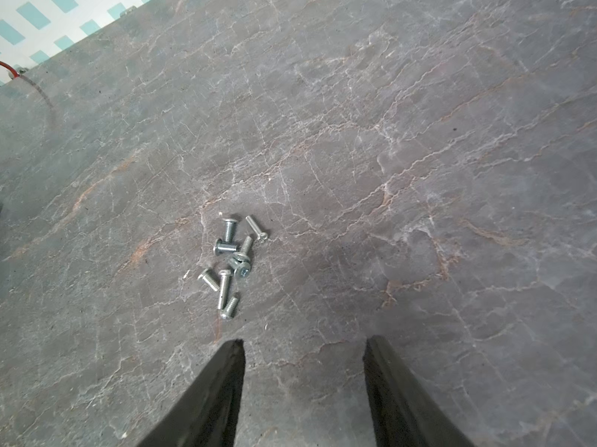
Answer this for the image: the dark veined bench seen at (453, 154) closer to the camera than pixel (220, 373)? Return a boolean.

False

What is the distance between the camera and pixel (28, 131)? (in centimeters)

The camera is 35.5 centimeters from pixel (28, 131).

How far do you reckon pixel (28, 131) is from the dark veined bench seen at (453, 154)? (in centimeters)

I get 52.2 centimeters.

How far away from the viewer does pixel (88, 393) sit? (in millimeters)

About 179 millimeters.

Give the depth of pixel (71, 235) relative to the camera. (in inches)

It's roughly 9.6 inches from the lens.

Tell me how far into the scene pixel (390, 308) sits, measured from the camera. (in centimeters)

I'd estimate 13.5 centimeters.

